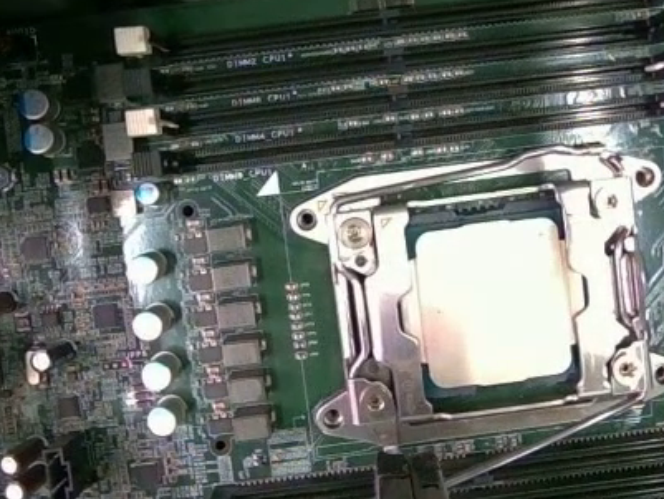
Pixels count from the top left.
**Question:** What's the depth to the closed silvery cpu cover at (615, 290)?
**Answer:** 6.9 inches.

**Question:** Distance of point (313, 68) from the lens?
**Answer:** 6.8 inches.

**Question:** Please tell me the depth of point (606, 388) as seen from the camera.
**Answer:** 7.0 inches.

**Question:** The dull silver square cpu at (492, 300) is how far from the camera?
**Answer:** 6.8 inches.

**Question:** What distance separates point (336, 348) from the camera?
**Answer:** 7.3 inches.

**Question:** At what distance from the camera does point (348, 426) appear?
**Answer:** 7.3 inches.

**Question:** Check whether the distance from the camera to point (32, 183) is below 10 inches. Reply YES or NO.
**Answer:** YES.

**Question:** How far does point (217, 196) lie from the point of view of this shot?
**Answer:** 7.1 inches.

